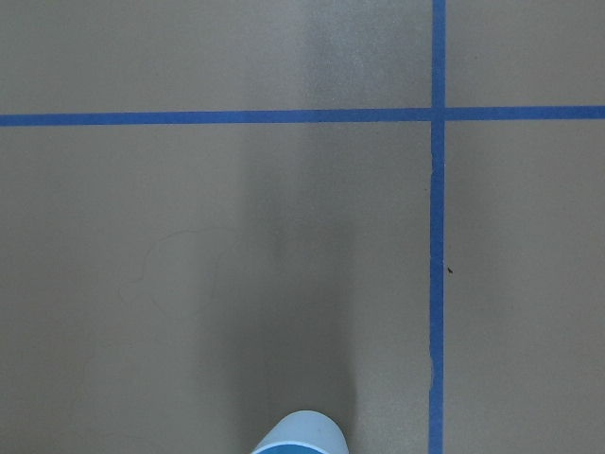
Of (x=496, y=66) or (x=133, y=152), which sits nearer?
(x=496, y=66)

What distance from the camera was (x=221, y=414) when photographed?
13.18 inches

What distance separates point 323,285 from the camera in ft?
1.093

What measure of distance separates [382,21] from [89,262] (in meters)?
0.305

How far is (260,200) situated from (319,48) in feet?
0.426

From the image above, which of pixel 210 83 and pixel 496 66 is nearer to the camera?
pixel 496 66

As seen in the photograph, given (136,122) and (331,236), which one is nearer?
(331,236)

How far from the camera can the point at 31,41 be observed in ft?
1.238

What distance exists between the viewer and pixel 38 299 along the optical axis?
1.178 feet

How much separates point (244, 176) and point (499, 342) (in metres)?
0.228

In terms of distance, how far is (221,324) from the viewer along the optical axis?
340 millimetres

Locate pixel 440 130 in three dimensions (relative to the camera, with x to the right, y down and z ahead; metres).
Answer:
(0.105, -0.073, 0.332)

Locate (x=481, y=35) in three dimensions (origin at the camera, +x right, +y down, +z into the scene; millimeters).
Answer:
(137, -146, 334)

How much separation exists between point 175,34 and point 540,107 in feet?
0.966

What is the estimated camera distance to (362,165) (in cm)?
33.7

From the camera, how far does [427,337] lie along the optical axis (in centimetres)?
32.2

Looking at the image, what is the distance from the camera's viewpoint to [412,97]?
336 millimetres

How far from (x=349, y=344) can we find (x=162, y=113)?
0.238 metres

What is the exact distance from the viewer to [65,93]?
14.57 inches

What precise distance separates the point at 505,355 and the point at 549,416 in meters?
0.052

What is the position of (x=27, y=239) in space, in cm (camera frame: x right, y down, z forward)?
(-23.0, 1.2, 36.4)
